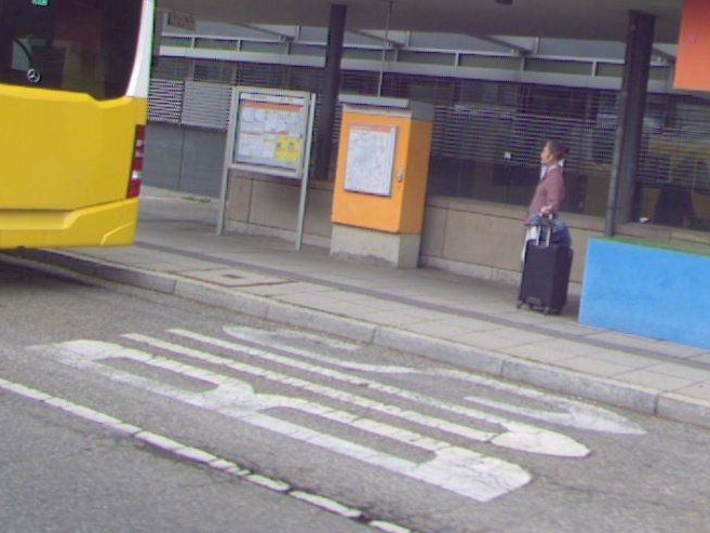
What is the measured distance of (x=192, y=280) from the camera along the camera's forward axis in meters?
10.6

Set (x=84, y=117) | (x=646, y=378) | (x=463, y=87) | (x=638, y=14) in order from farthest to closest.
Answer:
(x=463, y=87) → (x=638, y=14) → (x=84, y=117) → (x=646, y=378)

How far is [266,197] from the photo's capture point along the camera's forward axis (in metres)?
15.5

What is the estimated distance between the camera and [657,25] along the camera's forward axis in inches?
481

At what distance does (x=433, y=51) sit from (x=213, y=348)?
37.0ft

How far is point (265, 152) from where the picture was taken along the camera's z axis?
14608mm

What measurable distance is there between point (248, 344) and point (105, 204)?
2557 mm

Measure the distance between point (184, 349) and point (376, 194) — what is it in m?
5.32

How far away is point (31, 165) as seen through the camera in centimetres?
973

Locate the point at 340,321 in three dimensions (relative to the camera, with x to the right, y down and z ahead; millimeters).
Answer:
(-98, 440, 9170)

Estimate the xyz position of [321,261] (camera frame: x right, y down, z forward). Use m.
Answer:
(-0.38, -0.08, 13.33)

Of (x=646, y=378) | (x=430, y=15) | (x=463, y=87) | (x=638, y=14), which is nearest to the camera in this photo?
(x=646, y=378)

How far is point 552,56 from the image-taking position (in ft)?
55.7

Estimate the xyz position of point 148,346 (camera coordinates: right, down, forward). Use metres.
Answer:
(-1.50, 0.56, 8.27)

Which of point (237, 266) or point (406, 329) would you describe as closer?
point (406, 329)

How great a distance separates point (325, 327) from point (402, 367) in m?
1.21

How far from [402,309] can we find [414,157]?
11.3 ft

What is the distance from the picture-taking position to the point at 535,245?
1051 cm

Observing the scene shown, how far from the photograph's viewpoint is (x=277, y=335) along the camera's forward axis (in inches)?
364

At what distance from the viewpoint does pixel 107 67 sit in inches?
399

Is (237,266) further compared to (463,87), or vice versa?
(463,87)

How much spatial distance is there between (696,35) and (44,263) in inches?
282

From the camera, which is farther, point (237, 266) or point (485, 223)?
point (485, 223)
